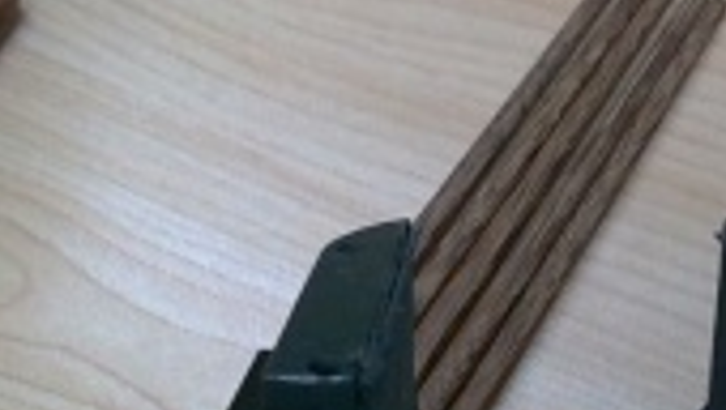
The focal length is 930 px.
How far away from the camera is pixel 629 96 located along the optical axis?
0.18m

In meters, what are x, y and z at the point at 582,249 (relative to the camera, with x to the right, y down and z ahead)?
(0.041, 0.008, 0.168)

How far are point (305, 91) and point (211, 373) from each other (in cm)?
6.3

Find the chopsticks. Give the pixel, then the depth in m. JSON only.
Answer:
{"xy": [548, 151], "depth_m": 0.175}

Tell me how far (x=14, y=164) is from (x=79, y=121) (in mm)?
15

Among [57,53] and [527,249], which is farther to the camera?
[57,53]

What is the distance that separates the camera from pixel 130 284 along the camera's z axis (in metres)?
0.18

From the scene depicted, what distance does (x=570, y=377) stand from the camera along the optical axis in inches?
6.12

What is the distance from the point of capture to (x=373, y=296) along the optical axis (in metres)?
0.09

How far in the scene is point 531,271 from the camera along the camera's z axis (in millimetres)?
164

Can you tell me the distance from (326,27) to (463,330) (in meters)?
0.08

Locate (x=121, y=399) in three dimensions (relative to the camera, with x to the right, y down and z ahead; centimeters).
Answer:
(-4.1, 3.4, 16.6)

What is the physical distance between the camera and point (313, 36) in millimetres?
205

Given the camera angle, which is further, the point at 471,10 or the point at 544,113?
the point at 471,10

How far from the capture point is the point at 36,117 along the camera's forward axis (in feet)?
0.67

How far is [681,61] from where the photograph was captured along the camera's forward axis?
7.25 inches
